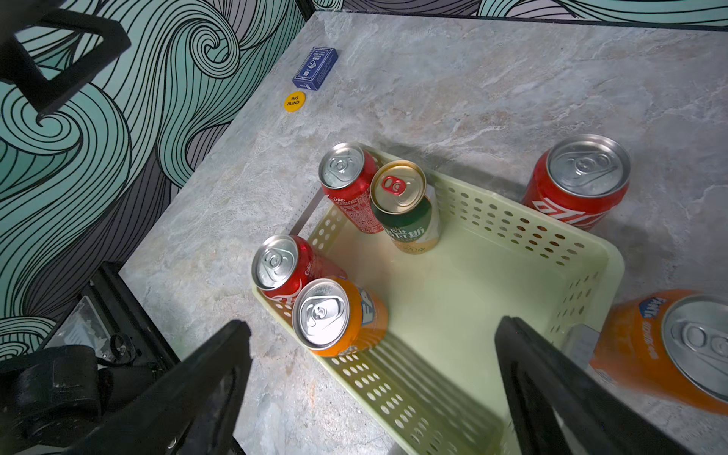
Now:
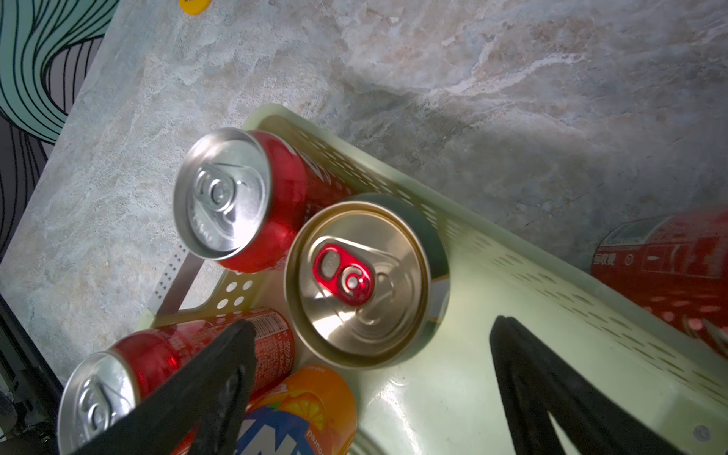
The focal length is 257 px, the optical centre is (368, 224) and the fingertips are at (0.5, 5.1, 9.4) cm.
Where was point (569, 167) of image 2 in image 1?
[502, 176]
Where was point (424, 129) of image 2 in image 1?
[425, 162]
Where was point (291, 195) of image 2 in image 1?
[368, 170]
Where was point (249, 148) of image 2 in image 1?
[355, 151]
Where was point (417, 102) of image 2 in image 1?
[421, 150]
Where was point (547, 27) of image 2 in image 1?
[486, 115]
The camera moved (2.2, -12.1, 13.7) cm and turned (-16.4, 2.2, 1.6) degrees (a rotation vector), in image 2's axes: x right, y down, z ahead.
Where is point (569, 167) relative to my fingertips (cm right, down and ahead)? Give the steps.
In image 1: (502, 176)
Lens distortion: small
Without the rotation = (502, 176) rotated by (16.4, -2.2, -1.6) degrees = (500, 91)
Disparity in y = 91 - 167 = -76 px
Pixels from centre = 91 - 224 = -133 px
Depth = (focal length * move down - pixels from centre * move ahead) / disparity = (257 * (-12.1) - (-133) * 13.7) / (-76) = (-3109.7 - (-1822.1)) / (-76) = -1287.6 / (-76) = 16.9 cm
Right of the camera ≈ 13.3 cm
Down from the camera ≈ -3.6 cm
From the fingertips = (right, down, depth) - fingertips = (13.3, -3.6, 16.9) - (0.5, 5.1, 9.4) = (12.8, -8.7, 7.5) cm
If I closed now, would that point be between the fingertips? no
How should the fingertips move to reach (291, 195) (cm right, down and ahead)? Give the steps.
In image 1: (368, 170)
Lens distortion: small
Without the rotation = (368, 170) rotated by (16.4, -2.2, -1.6) degrees = (355, 86)
Disparity in y = 86 - 195 = -109 px
Pixels from centre = 86 - 224 = -138 px
Depth = (focal length * move down - pixels from centre * move ahead) / disparity = (257 * (-12.1) - (-138) * 13.7) / (-109) = (-3109.7 - (-1890.6)) / (-109) = -1219.1 / (-109) = 11.2 cm
Right of the camera = (x - centre x) * depth / focal length = (291 - 368) * 11.2 / 257 = -3.4 cm
Down from the camera = (y - centre y) * depth / focal length = (195 - 224) * 11.2 / 257 = -1.3 cm
From the fingertips = (right, down, depth) - fingertips = (-3.4, -1.3, 11.2) - (0.5, 5.1, 9.4) = (-3.9, -6.4, 1.8) cm
If I closed now, would that point be between the fingertips? no
